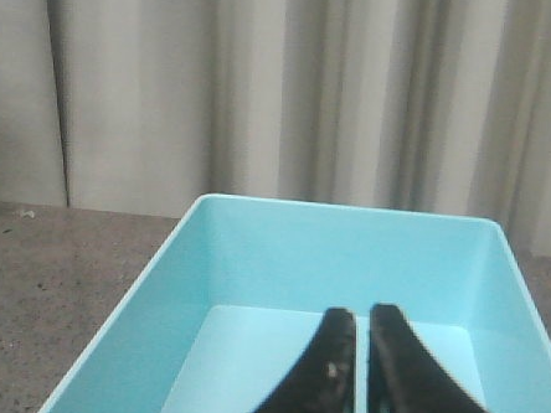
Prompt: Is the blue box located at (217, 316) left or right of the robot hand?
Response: left

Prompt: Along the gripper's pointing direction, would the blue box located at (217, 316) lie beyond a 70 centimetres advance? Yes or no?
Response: No

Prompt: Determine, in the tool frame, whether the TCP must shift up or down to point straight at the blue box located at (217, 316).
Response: Down

